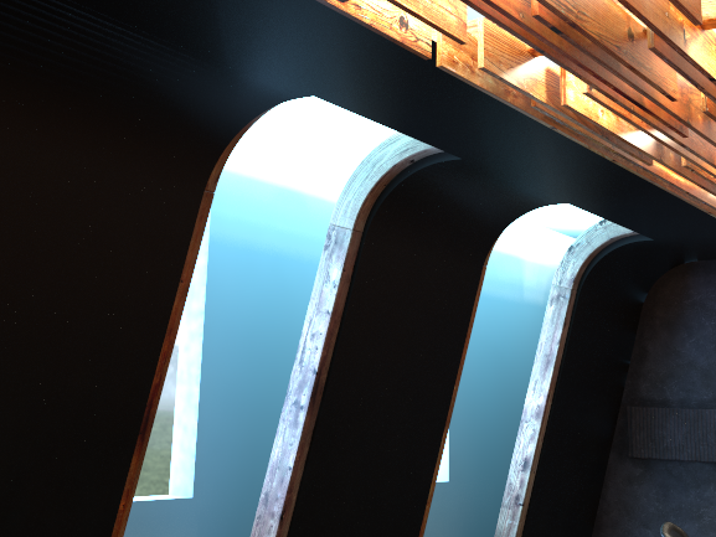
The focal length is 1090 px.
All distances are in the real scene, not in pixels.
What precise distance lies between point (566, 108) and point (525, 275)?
664 cm

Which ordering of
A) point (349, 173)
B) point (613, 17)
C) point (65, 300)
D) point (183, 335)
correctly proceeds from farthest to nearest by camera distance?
point (349, 173) > point (183, 335) > point (65, 300) > point (613, 17)

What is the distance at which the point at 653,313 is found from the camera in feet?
34.6

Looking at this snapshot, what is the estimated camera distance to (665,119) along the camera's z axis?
484cm

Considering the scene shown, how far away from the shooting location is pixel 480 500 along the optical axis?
33.6ft

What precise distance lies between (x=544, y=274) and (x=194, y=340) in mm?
5496

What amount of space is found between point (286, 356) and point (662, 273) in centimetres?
428

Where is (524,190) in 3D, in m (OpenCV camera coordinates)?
(1.08, -0.51, 7.13)

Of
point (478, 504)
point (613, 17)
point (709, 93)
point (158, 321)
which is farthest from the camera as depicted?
point (478, 504)

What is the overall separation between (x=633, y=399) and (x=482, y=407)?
4.71 ft

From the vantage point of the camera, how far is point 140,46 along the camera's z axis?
4.34 m

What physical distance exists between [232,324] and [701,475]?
4970 millimetres

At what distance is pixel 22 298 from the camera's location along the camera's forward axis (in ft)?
15.1

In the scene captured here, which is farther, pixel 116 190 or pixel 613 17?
pixel 116 190

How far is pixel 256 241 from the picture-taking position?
300 inches

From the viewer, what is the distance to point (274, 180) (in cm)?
783

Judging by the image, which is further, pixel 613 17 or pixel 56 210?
pixel 56 210

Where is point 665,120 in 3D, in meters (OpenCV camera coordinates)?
(1.36, -0.65, 4.84)

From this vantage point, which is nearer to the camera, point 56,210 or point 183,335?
point 56,210

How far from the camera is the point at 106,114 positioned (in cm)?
464

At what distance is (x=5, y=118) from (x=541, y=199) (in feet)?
13.5

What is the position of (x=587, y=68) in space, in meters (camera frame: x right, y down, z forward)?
(0.87, -0.75, 4.10)

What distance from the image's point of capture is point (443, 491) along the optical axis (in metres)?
9.68
